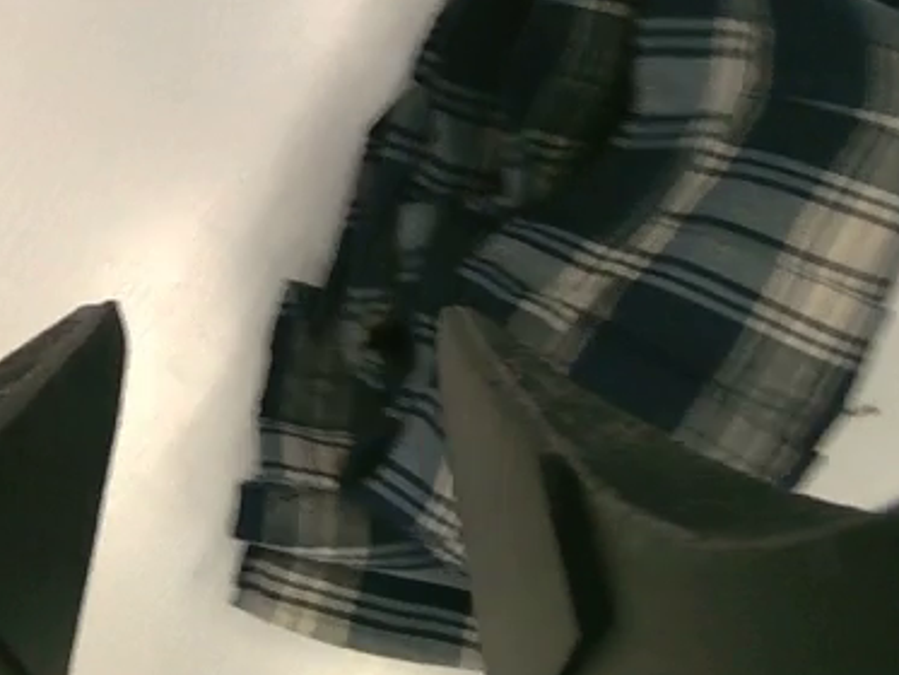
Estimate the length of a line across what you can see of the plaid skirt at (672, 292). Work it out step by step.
Physical size ≈ 18.7 cm
Edge pixels: (371, 130), (849, 387)
Size in the image = √((849 - 371)² + (387 - 130)²) = 543 px
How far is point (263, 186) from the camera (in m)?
0.372
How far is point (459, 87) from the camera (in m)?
0.343
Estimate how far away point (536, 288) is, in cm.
31.3
